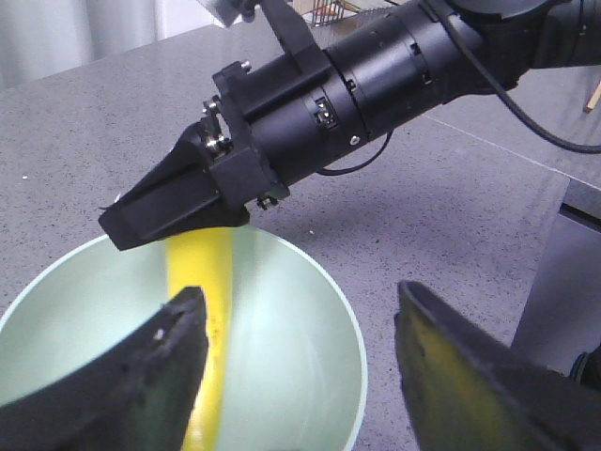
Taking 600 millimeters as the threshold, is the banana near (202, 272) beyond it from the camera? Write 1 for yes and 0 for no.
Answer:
0
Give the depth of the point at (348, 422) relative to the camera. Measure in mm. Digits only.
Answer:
235
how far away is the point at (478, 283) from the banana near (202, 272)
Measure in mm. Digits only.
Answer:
293
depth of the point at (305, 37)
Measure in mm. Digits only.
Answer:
221
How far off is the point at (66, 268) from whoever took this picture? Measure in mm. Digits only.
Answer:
279
